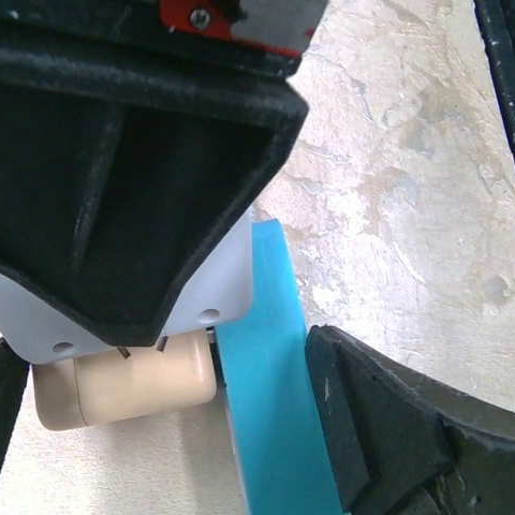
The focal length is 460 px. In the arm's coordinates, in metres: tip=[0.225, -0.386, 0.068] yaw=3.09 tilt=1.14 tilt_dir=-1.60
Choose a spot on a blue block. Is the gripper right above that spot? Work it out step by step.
Blue block: pixel (277, 431)
Spot straight below the gripper: (175, 337)
Gap right in the picture ≈ 0.032 m
Gap up in the picture ≈ -0.029 m
Picture right, in the arm's axes = (cos(yaw), sin(yaw)) = (cos(3.09), sin(3.09)) = (-0.999, 0.052)
Picture up, in the arm's axes = (-sin(yaw), cos(yaw)) = (-0.052, -0.999)
Move = gap right · picture right + gap up · picture up = 0.032 · (-0.999, 0.052) + (-0.029) · (-0.052, -0.999) = (-0.030, 0.031) m
Target = tip + move = (0.225, -0.386) + (-0.030, 0.031) = (0.195, -0.355) m
Distance to move = √((-0.030)² + 0.031²) = 0.043 m
Lined up (within 0.02 m)? 0.043 ≥ 0.02, so no
